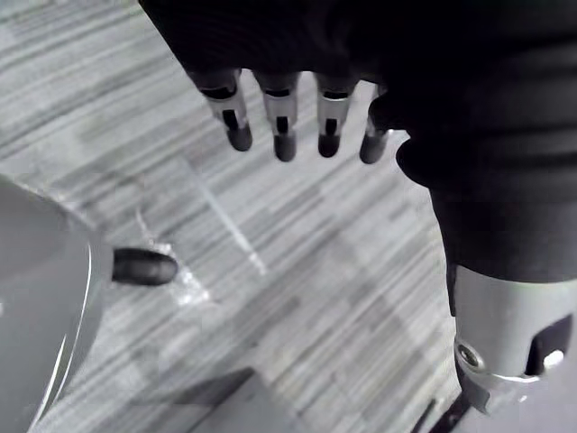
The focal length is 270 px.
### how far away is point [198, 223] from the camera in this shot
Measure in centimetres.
About 54.1 centimetres

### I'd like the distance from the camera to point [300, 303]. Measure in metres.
About 0.614 metres

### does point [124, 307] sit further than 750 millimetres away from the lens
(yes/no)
No

